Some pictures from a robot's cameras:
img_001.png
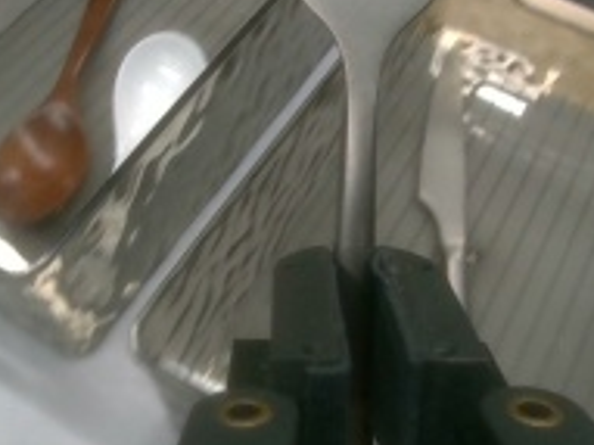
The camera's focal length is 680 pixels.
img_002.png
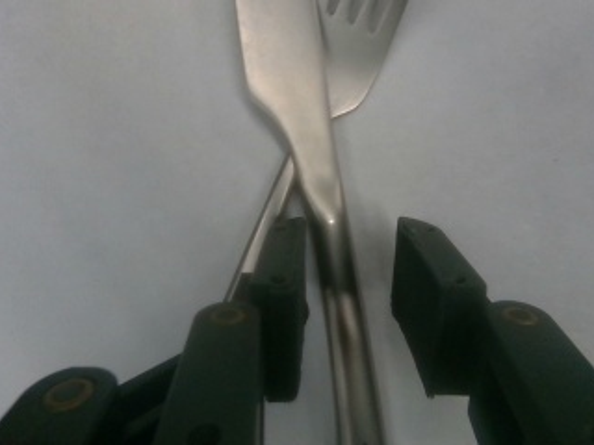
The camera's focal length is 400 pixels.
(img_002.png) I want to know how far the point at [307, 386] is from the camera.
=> around 11 centimeters
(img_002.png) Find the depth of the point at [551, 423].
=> around 4 centimeters
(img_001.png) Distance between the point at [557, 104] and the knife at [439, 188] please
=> around 9 centimeters
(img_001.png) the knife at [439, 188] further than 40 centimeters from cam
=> no
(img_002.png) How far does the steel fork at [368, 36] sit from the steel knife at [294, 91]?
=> around 3 centimeters
